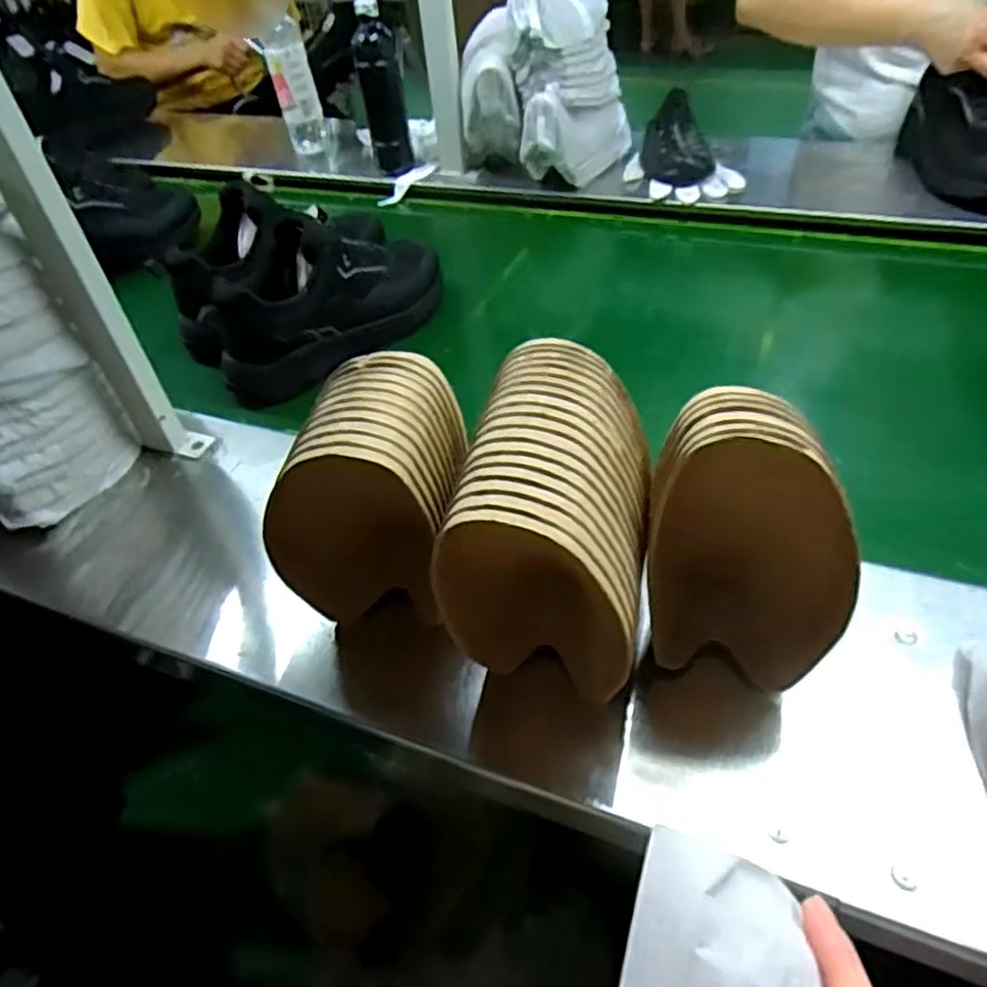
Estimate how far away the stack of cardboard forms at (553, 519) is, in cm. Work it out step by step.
Endpoints: (539, 337), (512, 672)
Actual size ~ 20.3 cm
Size in the image = sqrt((539 - 512)**2 + (672 - 337)**2) = 336 px
Focal length ~ 700 px
Depth = focal length * actual size / size in the image = 700 * 20.3 / 336 = 42.3 cm
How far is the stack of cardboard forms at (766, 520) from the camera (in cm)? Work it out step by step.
Endpoints: (757, 389), (757, 688)
Actual size ~ 17.2 cm
Size in the image = 688 - 389 = 299 px
Depth = focal length * actual size / size in the image = 700 * 17.2 / 299 = 40.3 cm
